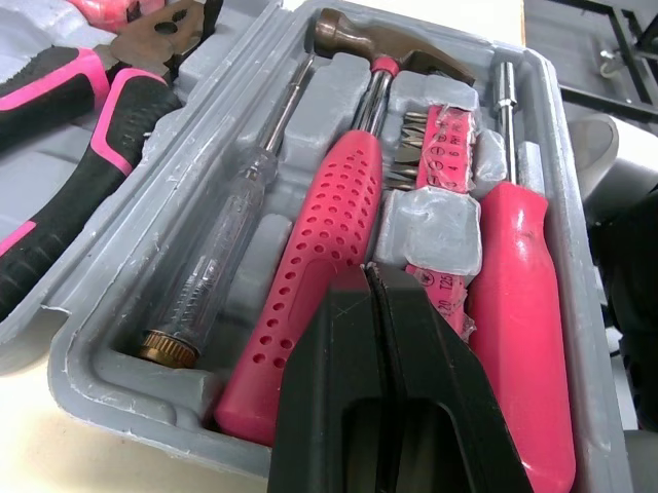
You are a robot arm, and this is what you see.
pixel x=469, y=93 depth from viewpoint: 165 mm
depth at pixel x=133, y=206: 107 mm
pixel x=289, y=177 depth value: 131 mm
larger camera distance pixel x=616, y=191 or pixel x=114, y=430: Pixel x=616, y=191
pixel x=280, y=325 depth (from camera): 96 mm
